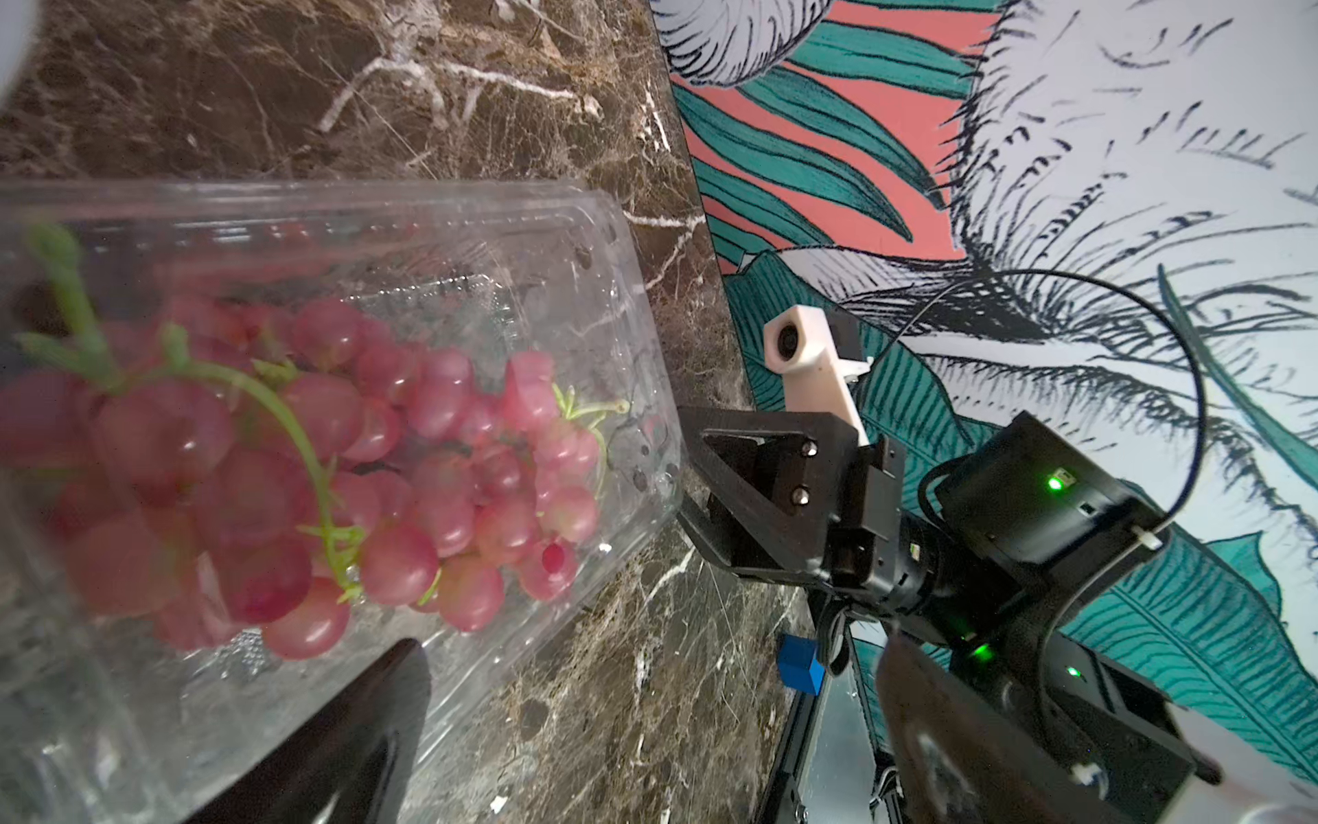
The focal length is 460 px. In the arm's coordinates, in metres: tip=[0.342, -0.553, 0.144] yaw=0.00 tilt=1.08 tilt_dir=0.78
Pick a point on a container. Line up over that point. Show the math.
Container: pixel (98, 745)
Going straight down, the gripper lands at: (381, 593)
Offset right in the picture ~ -0.063 m
Offset up in the picture ~ -0.024 m
Picture right, in the arm's axes = (cos(yaw), sin(yaw)) = (cos(0.00), sin(0.00)) = (1.000, 0.000)
Picture up, in the arm's axes = (-sin(yaw), cos(yaw)) = (0.000, 1.000)
Move = offset right * picture right + offset up * picture up = -0.063 * (1.000, 0.000) + (-0.024) * (0.000, 1.000) = (-0.063, -0.024) m
Goal = tip + move = (0.342, -0.553) + (-0.063, -0.024) = (0.279, -0.577) m
Length of the move = sqrt((-0.063)**2 + (-0.024)**2) = 0.067 m
Lined up before the move (within 0.02 m)? 0.067 >= 0.02, so no
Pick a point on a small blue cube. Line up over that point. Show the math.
Small blue cube: pixel (798, 667)
Going straight down, the gripper lands at: (381, 593)
Offset right in the picture ~ 0.351 m
Offset up in the picture ~ -0.105 m
Picture right, in the arm's axes = (cos(yaw), sin(yaw)) = (cos(0.00), sin(0.00)) = (1.000, 0.000)
Picture up, in the arm's axes = (-sin(yaw), cos(yaw)) = (0.000, 1.000)
Move = offset right * picture right + offset up * picture up = 0.351 * (1.000, 0.000) + (-0.105) * (0.000, 1.000) = (0.351, -0.105) m
Goal = tip + move = (0.342, -0.553) + (0.351, -0.105) = (0.693, -0.658) m
Length of the move = sqrt(0.351**2 + (-0.105)**2) = 0.366 m
Lined up before the move (within 0.02 m)? 0.366 >= 0.02, so no
